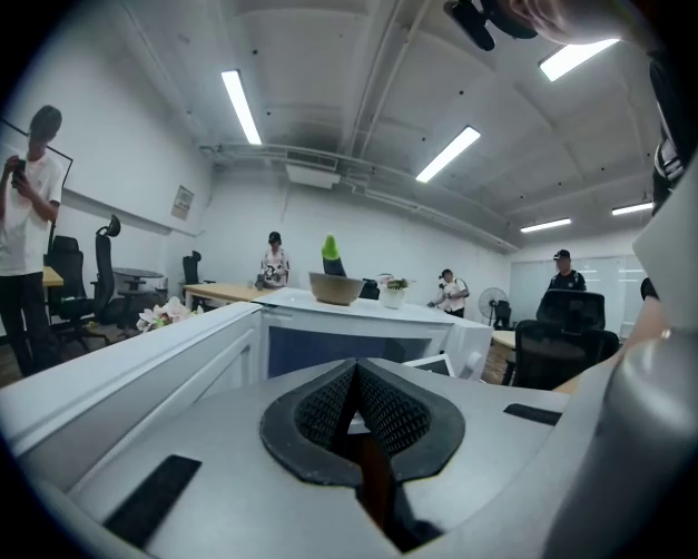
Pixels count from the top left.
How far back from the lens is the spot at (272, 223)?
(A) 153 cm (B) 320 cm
(B) 320 cm

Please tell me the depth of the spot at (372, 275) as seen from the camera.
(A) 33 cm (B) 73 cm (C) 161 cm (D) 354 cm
(D) 354 cm

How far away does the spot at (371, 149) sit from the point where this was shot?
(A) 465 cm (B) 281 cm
(B) 281 cm

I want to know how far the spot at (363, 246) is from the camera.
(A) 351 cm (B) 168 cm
(A) 351 cm

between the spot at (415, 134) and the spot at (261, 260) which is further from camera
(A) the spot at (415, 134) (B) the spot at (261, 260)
(B) the spot at (261, 260)

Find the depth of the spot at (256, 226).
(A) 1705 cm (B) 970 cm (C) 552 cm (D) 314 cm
(D) 314 cm

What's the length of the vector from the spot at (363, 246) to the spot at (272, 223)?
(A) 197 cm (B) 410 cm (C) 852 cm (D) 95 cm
(A) 197 cm

